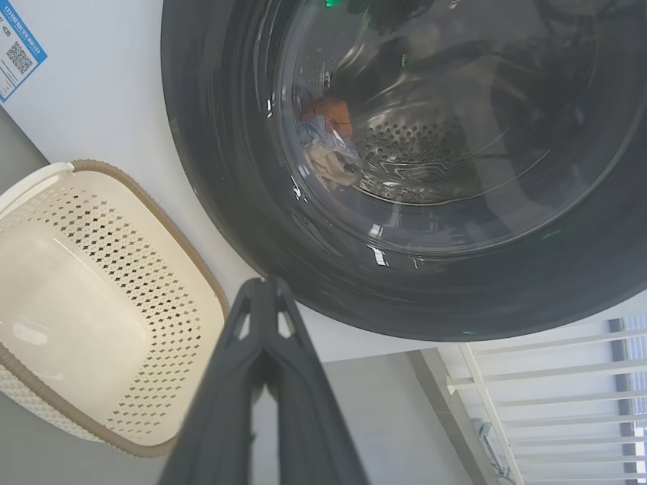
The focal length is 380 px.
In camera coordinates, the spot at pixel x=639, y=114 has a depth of 29.3 cm.
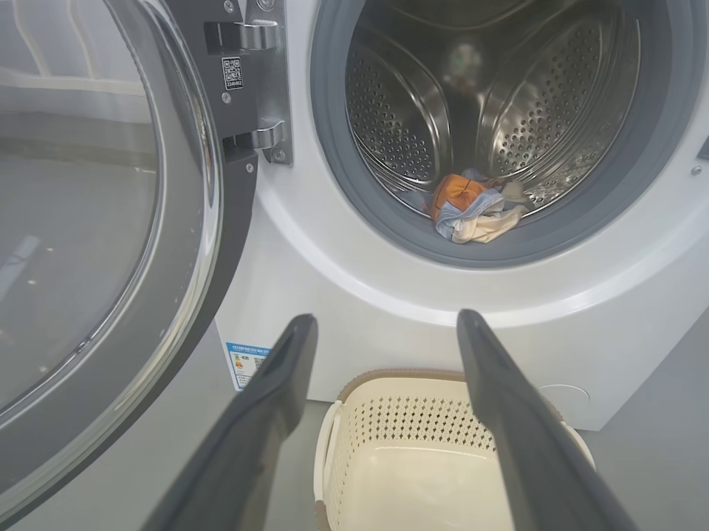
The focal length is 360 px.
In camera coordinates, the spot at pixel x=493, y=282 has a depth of 39.1 cm.
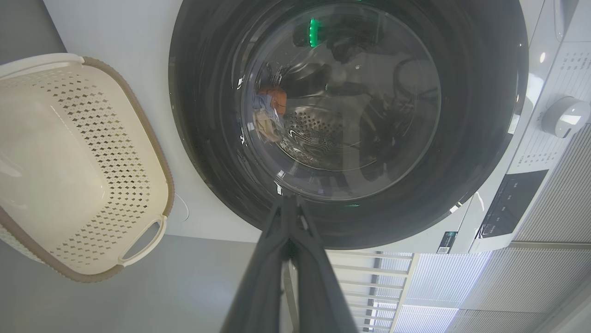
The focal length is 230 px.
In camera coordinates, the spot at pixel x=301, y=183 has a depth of 41.5 cm.
